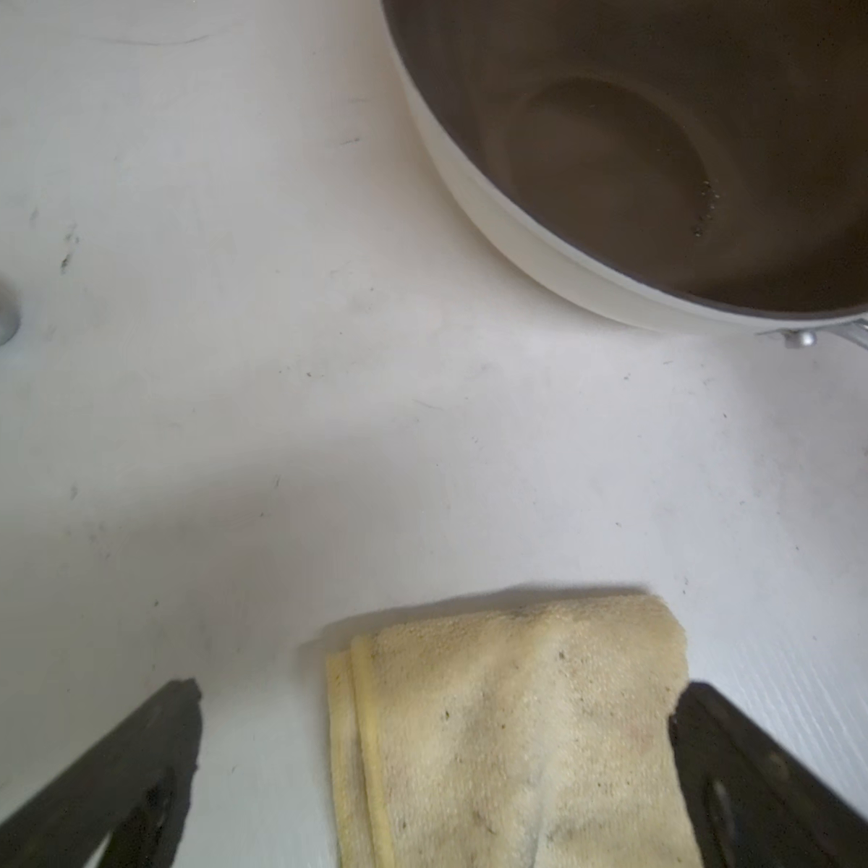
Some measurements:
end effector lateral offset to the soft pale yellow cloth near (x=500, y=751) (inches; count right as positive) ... 1
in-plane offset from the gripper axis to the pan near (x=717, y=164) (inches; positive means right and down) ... 7, -4
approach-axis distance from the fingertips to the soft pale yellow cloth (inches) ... 2
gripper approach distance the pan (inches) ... 12
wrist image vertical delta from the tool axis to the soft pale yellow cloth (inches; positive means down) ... 4
